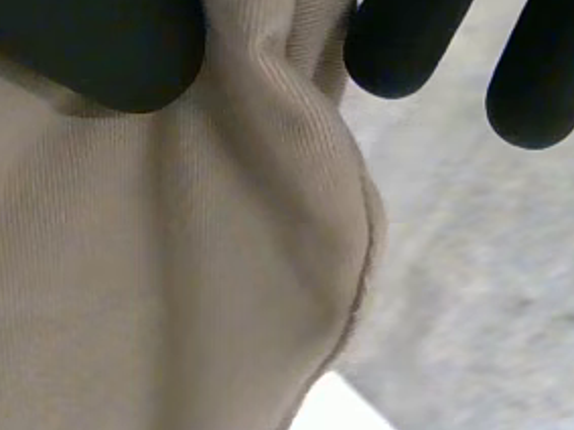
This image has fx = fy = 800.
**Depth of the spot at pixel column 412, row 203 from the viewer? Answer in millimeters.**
690

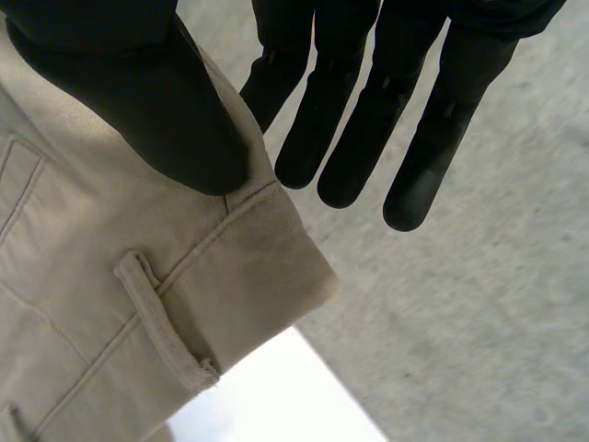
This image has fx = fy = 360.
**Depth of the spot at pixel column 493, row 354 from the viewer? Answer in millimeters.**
584

